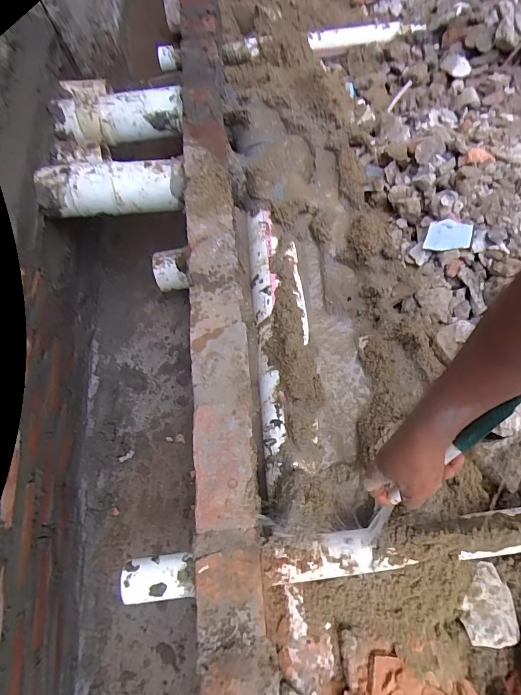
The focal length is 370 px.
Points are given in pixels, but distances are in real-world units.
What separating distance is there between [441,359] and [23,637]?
0.907 meters

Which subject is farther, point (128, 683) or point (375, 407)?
point (128, 683)

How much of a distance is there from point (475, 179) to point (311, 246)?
1.101ft

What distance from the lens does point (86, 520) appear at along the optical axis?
0.935 metres

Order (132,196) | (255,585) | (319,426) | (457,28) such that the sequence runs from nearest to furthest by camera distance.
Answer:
(255,585)
(319,426)
(132,196)
(457,28)

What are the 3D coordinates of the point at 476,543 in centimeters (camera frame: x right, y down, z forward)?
(30.2, 27.4, 52.2)

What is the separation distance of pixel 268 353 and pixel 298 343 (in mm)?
68

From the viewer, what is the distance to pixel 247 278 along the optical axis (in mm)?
837

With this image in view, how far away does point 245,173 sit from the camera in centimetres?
86.8

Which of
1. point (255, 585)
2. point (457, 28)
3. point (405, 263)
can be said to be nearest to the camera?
point (255, 585)

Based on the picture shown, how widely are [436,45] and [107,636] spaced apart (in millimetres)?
1682

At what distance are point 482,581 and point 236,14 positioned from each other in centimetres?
161.7

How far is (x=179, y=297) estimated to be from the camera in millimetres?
1180

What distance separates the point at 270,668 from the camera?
486mm

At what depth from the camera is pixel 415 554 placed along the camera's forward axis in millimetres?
536

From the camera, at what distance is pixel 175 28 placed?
4.895ft

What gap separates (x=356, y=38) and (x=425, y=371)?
3.208ft

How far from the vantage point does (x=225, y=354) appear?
2.096 ft

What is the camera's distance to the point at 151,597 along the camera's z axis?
1.784ft

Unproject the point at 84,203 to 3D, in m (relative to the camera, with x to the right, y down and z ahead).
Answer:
(-0.407, -0.333, 0.864)

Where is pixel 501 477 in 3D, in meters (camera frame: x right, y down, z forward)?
(0.418, 0.226, 0.649)

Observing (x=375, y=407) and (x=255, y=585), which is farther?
(x=375, y=407)

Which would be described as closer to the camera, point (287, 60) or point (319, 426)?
point (319, 426)
